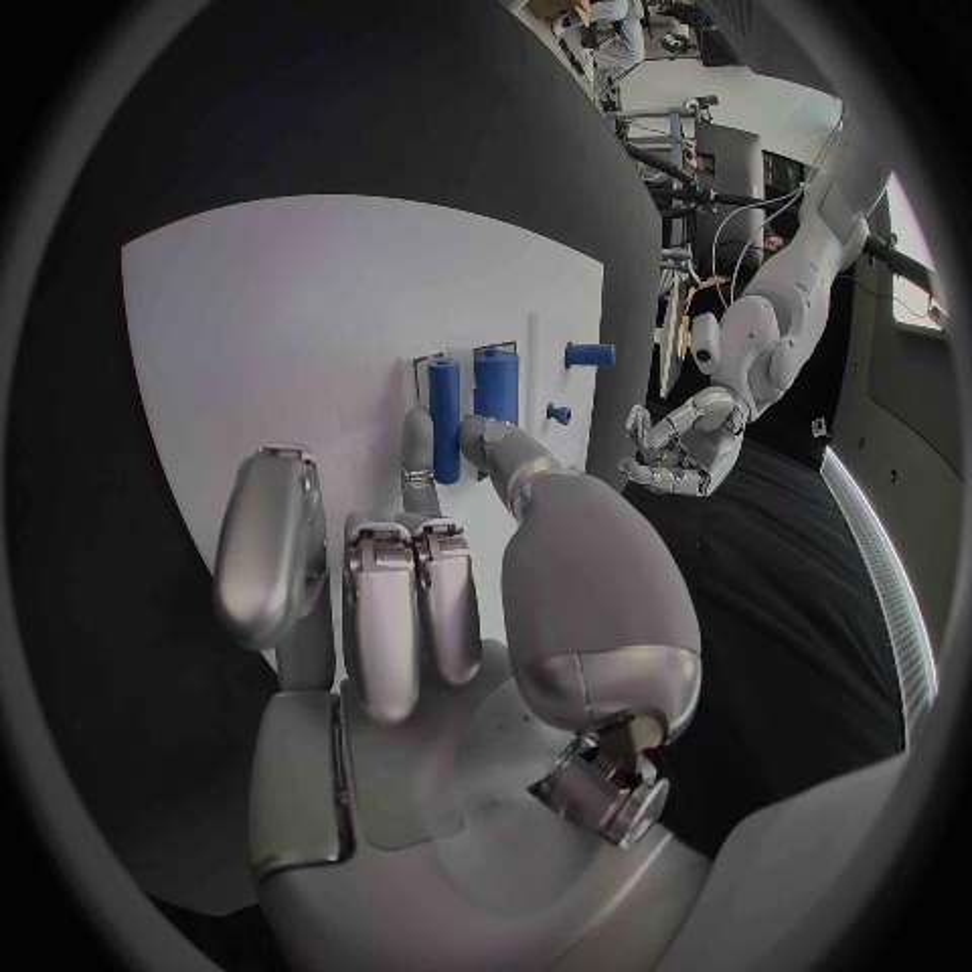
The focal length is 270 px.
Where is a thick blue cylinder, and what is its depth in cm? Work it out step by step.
Pixel: (497, 373)
Endpoints: (476, 385), (517, 385)
Apparent span = 517 − 476 = 41 px
Actual span ≈ 2.3 cm
Distance = focal length × actual span ÷ apparent span = 270 × 2.3 ÷ 41 = 15.1 cm
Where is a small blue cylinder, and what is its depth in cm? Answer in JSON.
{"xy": [444, 373], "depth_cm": 12.1}
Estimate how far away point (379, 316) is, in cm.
11.4
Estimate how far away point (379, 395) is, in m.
0.126
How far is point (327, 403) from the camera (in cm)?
10.8
